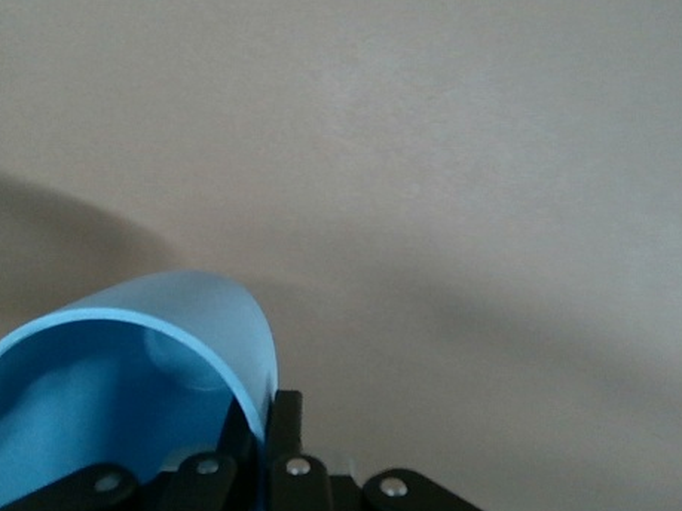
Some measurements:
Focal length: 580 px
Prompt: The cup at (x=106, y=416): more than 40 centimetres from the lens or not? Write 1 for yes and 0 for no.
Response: 0

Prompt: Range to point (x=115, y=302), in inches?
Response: 5.5 inches

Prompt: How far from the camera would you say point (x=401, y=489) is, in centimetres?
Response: 11.2 centimetres

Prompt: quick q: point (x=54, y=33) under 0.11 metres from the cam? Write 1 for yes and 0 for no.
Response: 0

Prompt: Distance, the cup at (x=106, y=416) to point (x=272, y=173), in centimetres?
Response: 15.0 centimetres

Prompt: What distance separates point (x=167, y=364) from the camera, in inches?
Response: 8.9 inches

